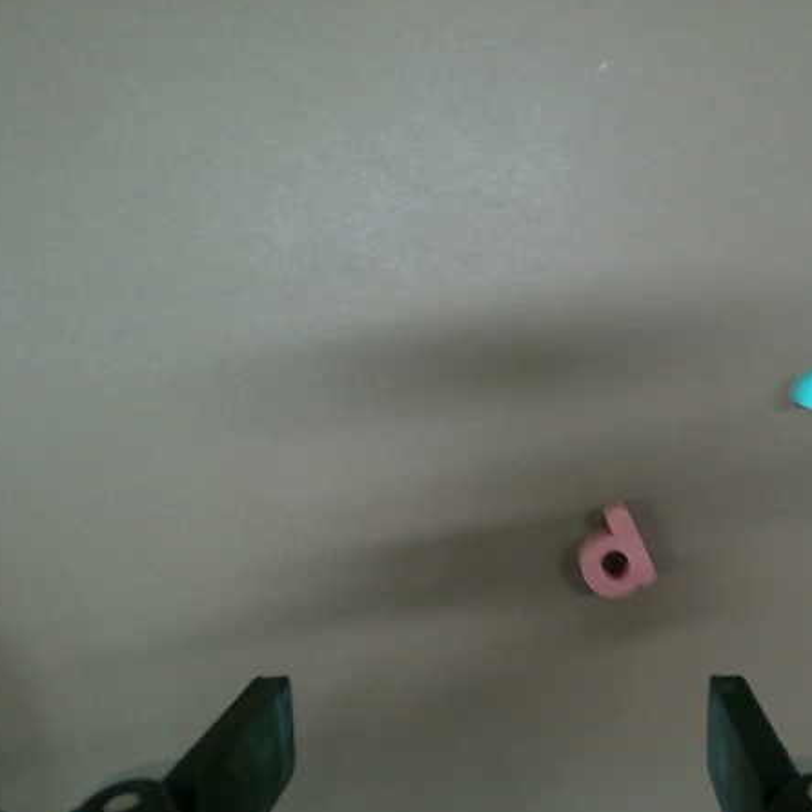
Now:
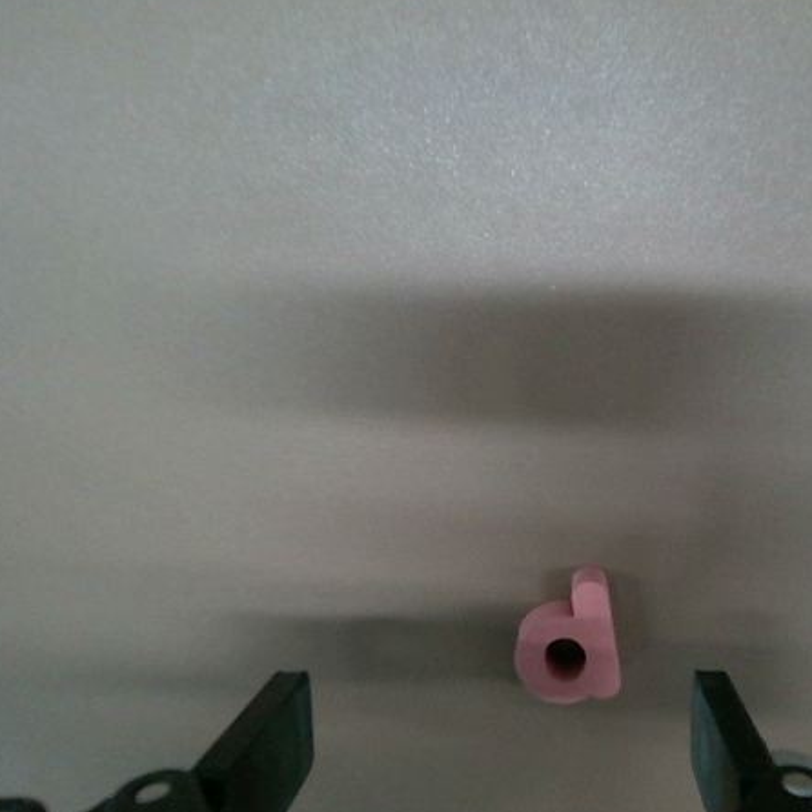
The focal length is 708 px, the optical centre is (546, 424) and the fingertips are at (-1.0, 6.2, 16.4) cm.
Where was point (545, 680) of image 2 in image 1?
[605, 581]
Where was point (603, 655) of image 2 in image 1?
[639, 556]
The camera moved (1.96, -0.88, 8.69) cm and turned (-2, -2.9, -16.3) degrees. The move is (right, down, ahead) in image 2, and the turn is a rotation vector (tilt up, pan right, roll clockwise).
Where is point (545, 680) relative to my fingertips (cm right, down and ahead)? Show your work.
Match in image 1: (605, 581)
Lens distortion: small
Without the rotation = (605, 581) rotated by (2, 2.9, 16.3) degrees = (597, 571)
Disparity in y = 571 − 680 = -109 px
Pixels from centre = 571 − 424 = 147 px
Depth = (focal length × move down − pixels from centre × move ahead) / disparity = (708 × (-0.88) − 147 × 8.69) / (-109) = (-623.04 − 1277.43) / (-109) = -1900.47 / (-109) = 17.4 cm
Right of the camera = (x − centre x) × depth / focal length = (545 − 546) × 17.4 / 708 = 0.0 cm
Down from the camera = (y − centre y) × depth / focal length = (680 − 424) × 17.4 / 708 = 6.3 cm
From the fingertips = (right, down, depth) − fingertips = (0.0, 6.3, 17.4) − (-1.0, 6.2, 16.4) = (1.0, 0.1, 1.0) cm
Between the fingers? maybe
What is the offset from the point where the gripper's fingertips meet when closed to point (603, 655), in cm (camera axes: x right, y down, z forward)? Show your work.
Match in image 1: (639, 556)
Lens distortion: small
Without the rotation = (639, 556) rotated by (2, 2.9, 16.3) degrees = (637, 557)
Disparity in y = 557 − 655 = -98 px
Pixels from centre = 557 − 424 = 133 px
Depth = (focal length × move down − pixels from centre × move ahead) / disparity = (708 × (-0.88) − 133 × 8.69) / (-98) = (-623.04 − 1155.77) / (-98) = -1778.81 / (-98) = 18.2 cm
Right of the camera = (x − centre x) × depth / focal length = (603 − 546) × 18.2 / 708 = 1.5 cm
Down from the camera = (y − centre y) × depth / focal length = (655 − 424) × 18.2 / 708 = 5.9 cm
From the fingertips = (right, down, depth) − fingertips = (1.5, 5.9, 18.2) − (-1.0, 6.2, 16.4) = (2.5, -0.3, 1.8) cm
Between the fingers? no
